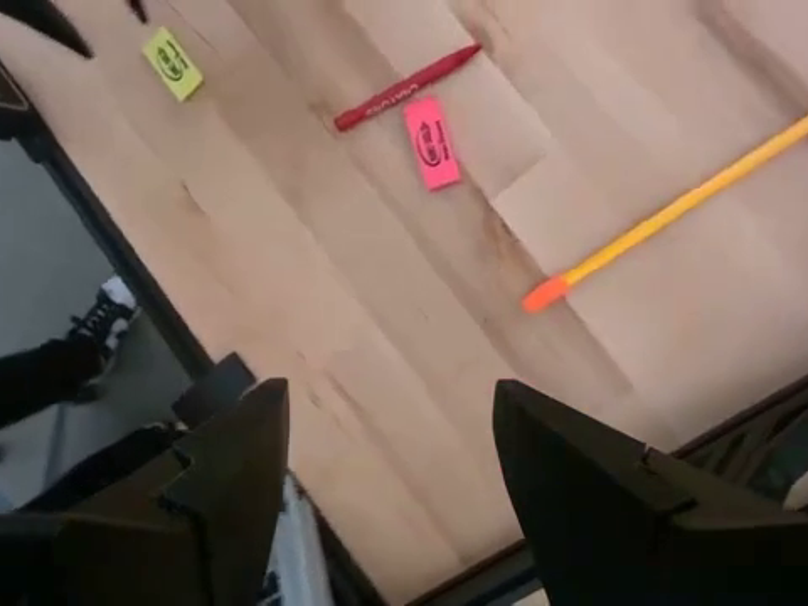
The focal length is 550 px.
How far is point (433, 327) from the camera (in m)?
0.313
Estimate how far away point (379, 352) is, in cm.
32.3
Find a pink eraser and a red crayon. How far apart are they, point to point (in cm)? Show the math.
Pink eraser: at (433, 140), depth ≈ 29.8 cm
Red crayon: at (406, 88), depth ≈ 30.0 cm
Offset in the image plane ≈ 3.3 cm
Depth offset = 30.0 − 29.8 = 0.2 cm
Total distance = √(offset in the image plane² + depth offset²) = √(3.3² + 0.2²) = 3.3 cm
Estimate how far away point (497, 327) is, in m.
0.303
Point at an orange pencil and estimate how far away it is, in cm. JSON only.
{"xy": [687, 204], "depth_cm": 26.6}
